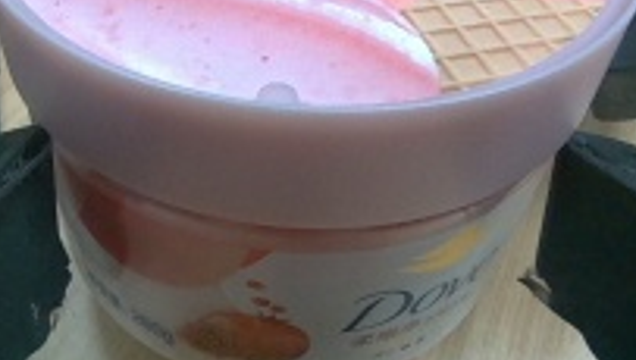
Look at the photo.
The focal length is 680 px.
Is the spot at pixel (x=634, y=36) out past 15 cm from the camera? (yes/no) No
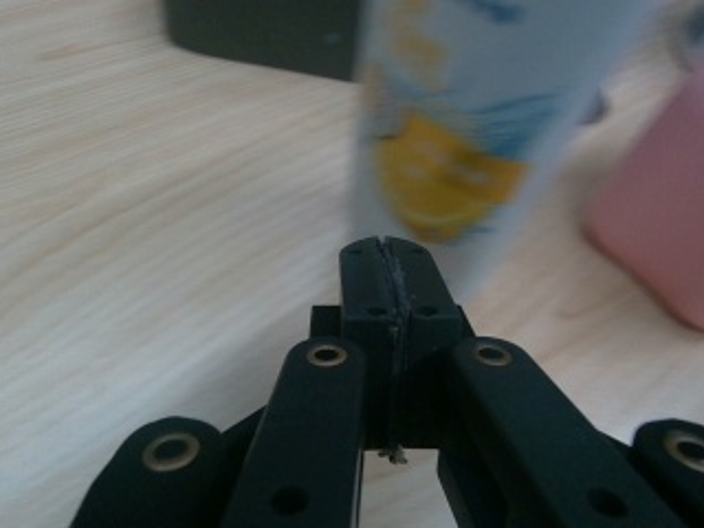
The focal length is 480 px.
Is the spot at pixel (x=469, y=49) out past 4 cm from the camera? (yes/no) Yes
